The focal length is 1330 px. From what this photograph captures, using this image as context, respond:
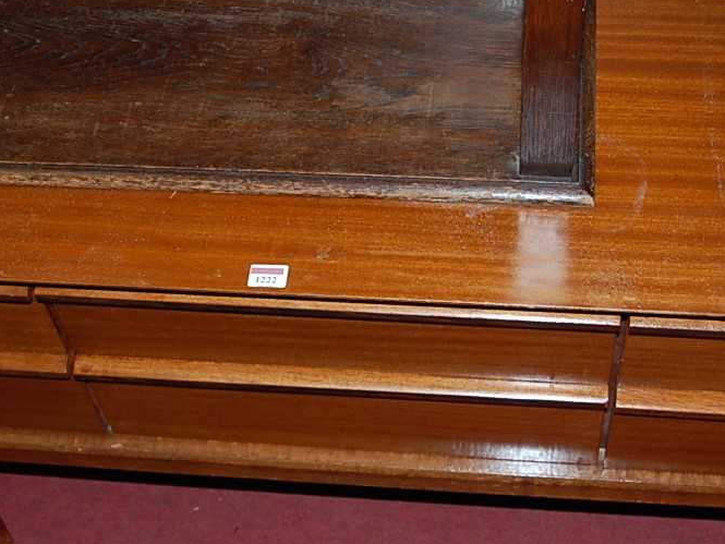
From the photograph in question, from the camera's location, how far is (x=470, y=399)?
1320 millimetres

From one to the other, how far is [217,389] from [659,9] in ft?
2.01

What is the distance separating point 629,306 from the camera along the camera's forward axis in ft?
3.87

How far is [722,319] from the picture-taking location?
3.88 ft

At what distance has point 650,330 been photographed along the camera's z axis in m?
1.20

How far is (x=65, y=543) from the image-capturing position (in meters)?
1.82

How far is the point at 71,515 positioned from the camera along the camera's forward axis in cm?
185

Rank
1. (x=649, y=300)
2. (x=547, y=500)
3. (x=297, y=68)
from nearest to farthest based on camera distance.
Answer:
1. (x=649, y=300)
2. (x=297, y=68)
3. (x=547, y=500)

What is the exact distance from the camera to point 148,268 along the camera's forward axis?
123 centimetres

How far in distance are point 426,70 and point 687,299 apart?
0.38 metres

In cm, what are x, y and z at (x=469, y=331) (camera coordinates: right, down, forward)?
(10, 6, 124)

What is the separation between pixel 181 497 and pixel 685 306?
0.91 meters

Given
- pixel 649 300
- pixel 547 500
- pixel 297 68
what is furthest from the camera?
pixel 547 500

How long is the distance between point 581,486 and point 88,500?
0.76 m

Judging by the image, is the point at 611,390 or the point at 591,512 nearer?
the point at 611,390

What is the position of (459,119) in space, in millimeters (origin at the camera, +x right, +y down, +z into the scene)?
(97, -152, 1330)

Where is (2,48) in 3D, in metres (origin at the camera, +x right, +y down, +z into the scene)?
(-0.39, -0.24, 1.45)

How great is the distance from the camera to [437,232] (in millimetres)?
1245

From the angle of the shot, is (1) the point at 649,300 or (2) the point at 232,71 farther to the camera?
(2) the point at 232,71

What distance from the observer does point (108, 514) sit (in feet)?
6.05

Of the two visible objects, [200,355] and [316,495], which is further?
[316,495]

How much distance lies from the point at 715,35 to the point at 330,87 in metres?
0.40

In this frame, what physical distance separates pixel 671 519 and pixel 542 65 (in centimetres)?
81
